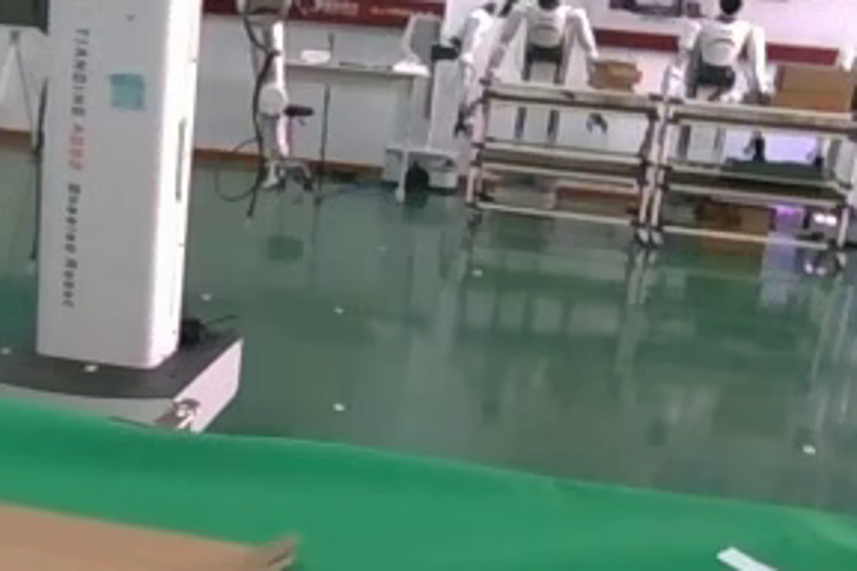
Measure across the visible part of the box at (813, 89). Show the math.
Real size ≈ 35.3 cm
Opposite edges: (775, 89), (852, 89)
Size in the image = 852 − 775 = 77 px
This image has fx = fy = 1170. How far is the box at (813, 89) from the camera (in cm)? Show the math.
Distance = focal length × real size / size in the image = 1170 × 35.3 / 77 = 536.4 cm
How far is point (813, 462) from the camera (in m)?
3.18
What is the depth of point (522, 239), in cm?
571.3
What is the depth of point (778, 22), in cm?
616.3
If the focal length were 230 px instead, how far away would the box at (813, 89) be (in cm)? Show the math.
Distance = focal length × real size / size in the image = 230 × 35.3 / 77 = 105.4 cm
